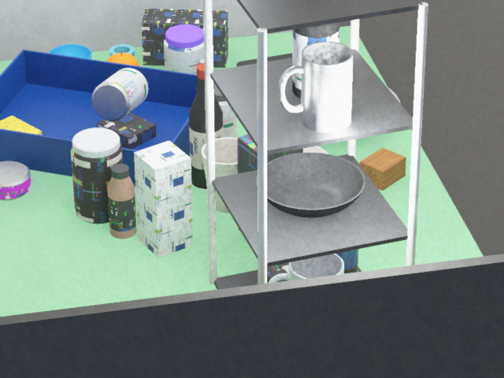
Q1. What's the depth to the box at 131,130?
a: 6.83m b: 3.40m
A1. b

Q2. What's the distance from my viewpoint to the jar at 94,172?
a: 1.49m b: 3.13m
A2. b

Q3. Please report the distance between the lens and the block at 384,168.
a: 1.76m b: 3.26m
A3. b

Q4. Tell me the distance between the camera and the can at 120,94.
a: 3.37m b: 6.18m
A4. a

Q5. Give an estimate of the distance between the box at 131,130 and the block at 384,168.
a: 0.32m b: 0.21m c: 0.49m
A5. c

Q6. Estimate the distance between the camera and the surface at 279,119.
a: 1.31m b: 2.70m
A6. b

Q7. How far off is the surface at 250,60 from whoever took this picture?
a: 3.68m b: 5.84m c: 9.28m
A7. a

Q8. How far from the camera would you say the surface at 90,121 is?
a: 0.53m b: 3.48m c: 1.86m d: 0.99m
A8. b

